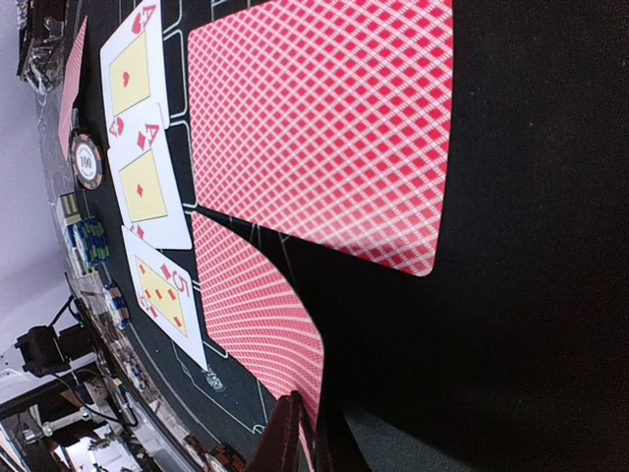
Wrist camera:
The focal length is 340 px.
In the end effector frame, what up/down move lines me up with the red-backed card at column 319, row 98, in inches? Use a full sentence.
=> In the end effector frame, the vertical misalignment between the approach axis and the red-backed card at column 319, row 98 is 3.3 in up.
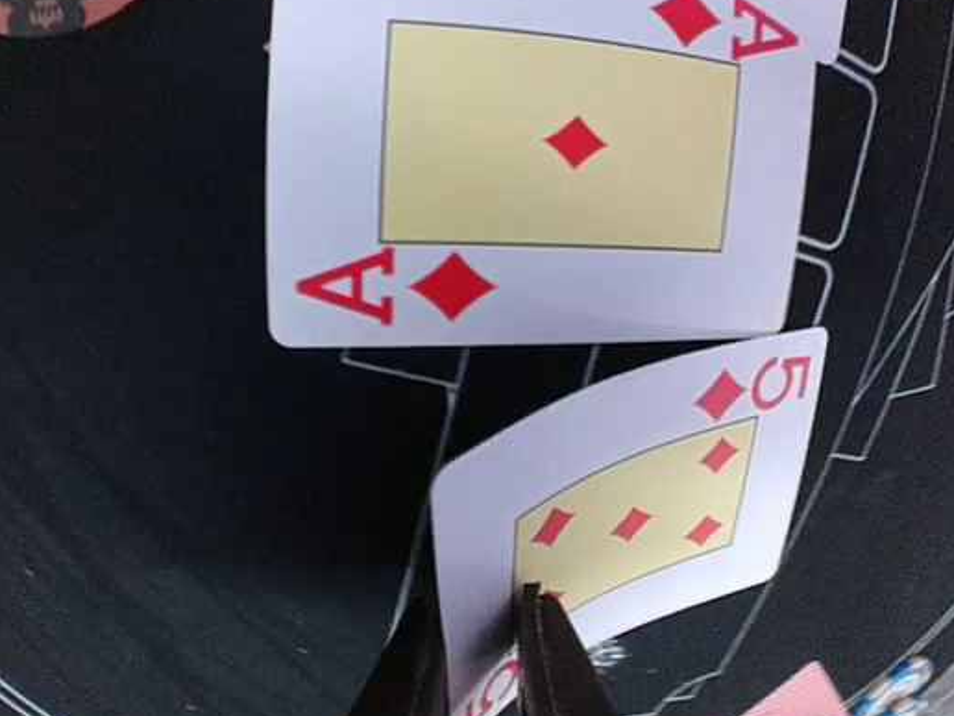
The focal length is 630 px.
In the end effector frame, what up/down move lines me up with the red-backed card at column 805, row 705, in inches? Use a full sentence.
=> In the end effector frame, the vertical misalignment between the approach axis and the red-backed card at column 805, row 705 is 3.7 in down.
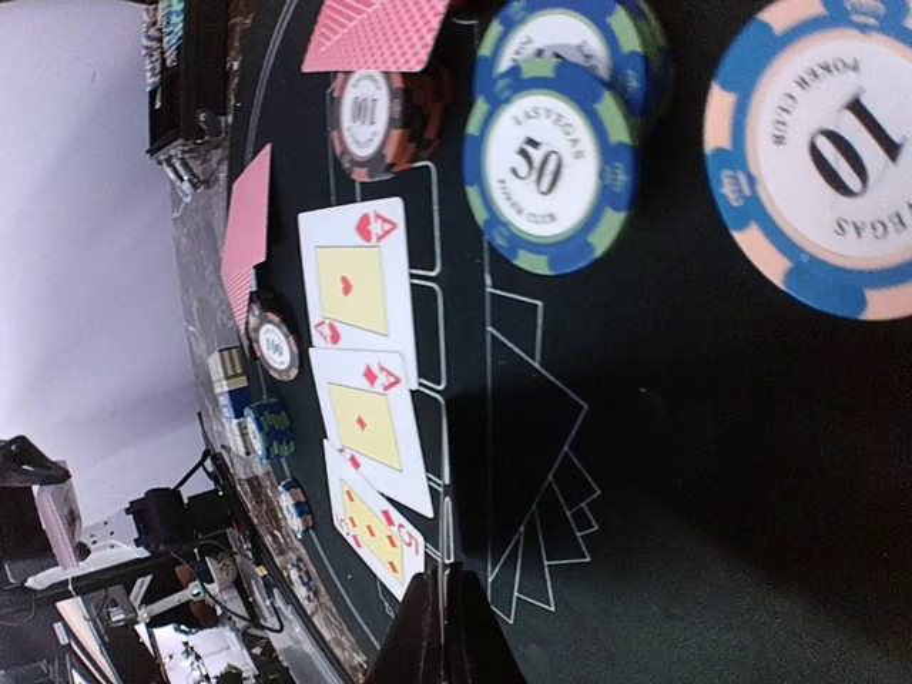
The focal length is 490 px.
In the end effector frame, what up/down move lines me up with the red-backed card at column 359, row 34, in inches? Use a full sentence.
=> In the end effector frame, the vertical misalignment between the approach axis and the red-backed card at column 359, row 34 is 4.5 in up.
